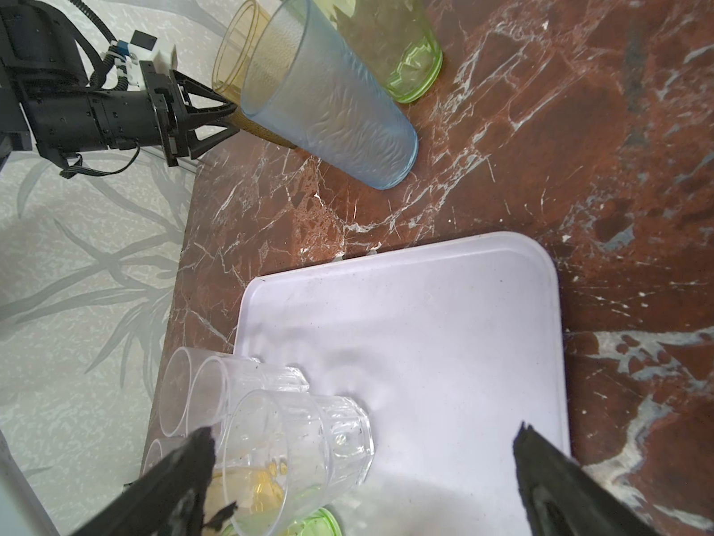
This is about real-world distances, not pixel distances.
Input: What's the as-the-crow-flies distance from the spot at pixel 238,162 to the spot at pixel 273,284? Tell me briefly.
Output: Estimated: 12.4 inches.
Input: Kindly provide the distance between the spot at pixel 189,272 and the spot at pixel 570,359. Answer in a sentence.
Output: They're about 26.9 inches apart.
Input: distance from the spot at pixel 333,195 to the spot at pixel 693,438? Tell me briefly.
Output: Just about 13.0 inches.
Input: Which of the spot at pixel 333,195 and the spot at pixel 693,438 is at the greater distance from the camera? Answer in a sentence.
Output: That's the spot at pixel 333,195.
